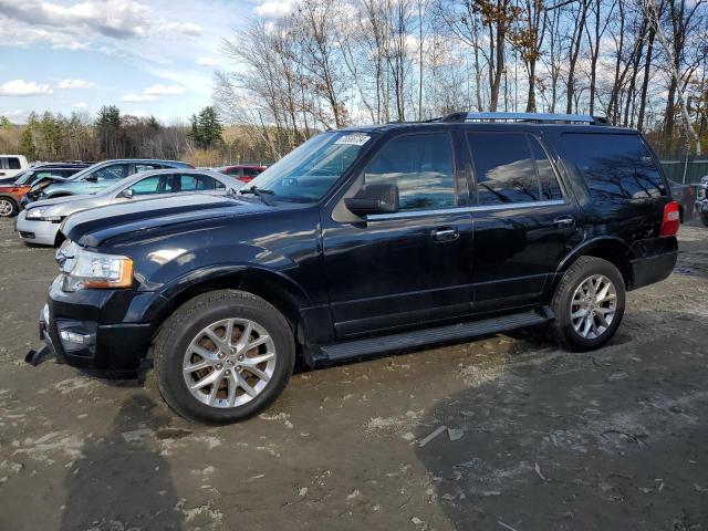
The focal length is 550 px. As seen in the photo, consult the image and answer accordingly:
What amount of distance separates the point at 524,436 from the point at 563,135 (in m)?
2.63

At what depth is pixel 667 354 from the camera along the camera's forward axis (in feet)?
15.0

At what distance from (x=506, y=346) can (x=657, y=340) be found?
141cm

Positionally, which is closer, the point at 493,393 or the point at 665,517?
the point at 665,517

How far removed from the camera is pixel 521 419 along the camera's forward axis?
3436mm

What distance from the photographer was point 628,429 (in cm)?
330

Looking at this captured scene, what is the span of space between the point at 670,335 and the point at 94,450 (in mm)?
4847

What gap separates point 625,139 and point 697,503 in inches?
132

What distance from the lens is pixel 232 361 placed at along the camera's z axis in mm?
3363

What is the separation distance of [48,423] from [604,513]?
323 centimetres

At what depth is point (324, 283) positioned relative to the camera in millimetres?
3584

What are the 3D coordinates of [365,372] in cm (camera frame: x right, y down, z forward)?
(9, 83, 424)

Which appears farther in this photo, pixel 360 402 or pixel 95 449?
pixel 360 402

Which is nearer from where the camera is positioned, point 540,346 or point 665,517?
point 665,517

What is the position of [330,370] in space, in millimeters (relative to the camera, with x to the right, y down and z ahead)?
(-187, 824, 4297)

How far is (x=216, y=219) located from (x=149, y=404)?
139cm

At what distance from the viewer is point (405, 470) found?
288 cm

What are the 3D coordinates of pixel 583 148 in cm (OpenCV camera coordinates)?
(197, -100, 469)

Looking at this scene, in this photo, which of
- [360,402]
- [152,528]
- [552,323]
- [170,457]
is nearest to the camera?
[152,528]

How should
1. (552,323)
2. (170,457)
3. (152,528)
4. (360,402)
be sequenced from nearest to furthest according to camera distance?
(152,528) → (170,457) → (360,402) → (552,323)

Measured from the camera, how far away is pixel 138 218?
347 cm

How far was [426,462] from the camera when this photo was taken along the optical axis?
2.95 m

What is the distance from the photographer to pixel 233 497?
268 centimetres
